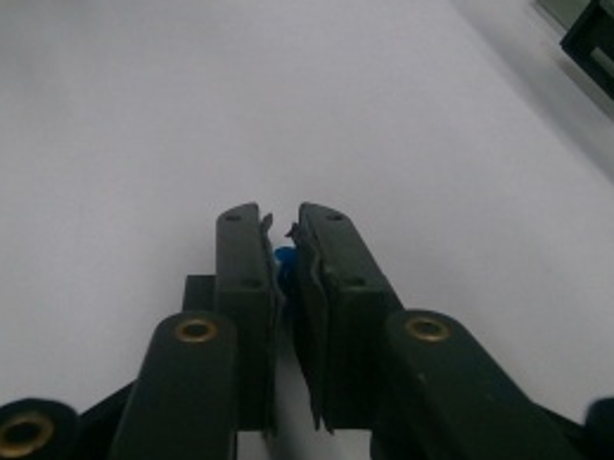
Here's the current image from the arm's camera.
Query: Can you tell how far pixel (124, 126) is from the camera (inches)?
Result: Roughly 5.1 in from the viewpoint.
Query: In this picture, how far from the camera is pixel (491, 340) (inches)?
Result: It's roughly 4.5 in from the lens.
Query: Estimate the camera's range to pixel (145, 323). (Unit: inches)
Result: The camera is 4.1 in from pixel (145, 323).
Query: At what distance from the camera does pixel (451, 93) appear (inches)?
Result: The camera is 5.7 in from pixel (451, 93).
